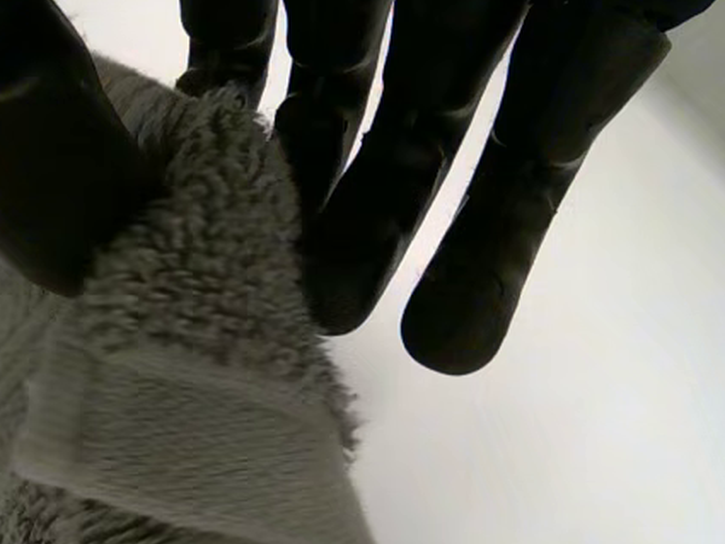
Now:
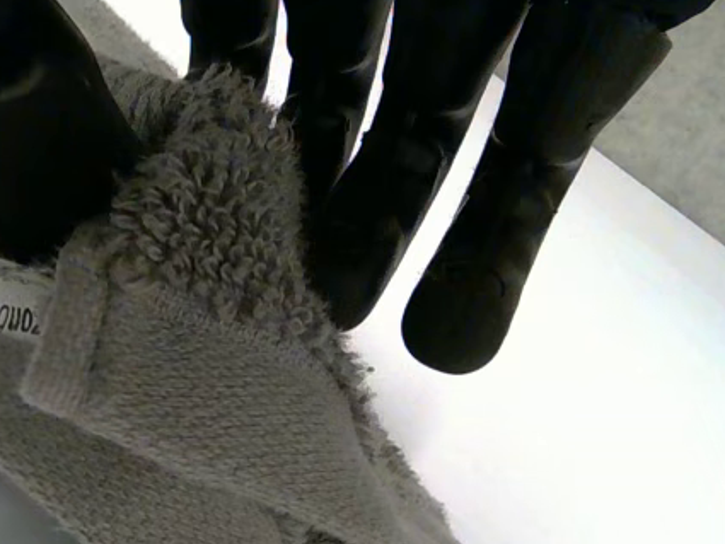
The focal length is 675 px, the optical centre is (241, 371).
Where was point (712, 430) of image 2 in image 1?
[582, 328]
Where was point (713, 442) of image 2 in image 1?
[579, 339]
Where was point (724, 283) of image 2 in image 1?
[672, 186]
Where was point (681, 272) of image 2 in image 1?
[625, 171]
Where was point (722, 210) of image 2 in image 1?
[700, 107]
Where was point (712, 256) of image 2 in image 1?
[673, 156]
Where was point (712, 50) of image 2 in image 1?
out of view
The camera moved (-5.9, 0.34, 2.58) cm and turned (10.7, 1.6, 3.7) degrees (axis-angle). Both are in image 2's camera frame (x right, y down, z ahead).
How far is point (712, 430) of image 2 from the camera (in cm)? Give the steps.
Match in image 1: (582, 328)
Lens distortion: small
With the camera's turn undone = (582, 328) rotated by (-10.7, -1.6, -3.7) degrees = (560, 433)
Disparity in x = 560 - 712 = -152 px
Pixels from centre = 560 - 241 = 319 px
Depth = (focal length * move right - pixels from centre * move ahead) / disparity = (675 * (-5.9) - 319 * 2.58) / (-152) = (-3982.5 - 823.02) / (-152) = -4805.52 / (-152) = 31.6 cm
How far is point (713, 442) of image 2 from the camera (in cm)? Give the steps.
Match in image 1: (579, 339)
Lens distortion: too large to triangulate
Depth by eye ≈ 30.3 cm
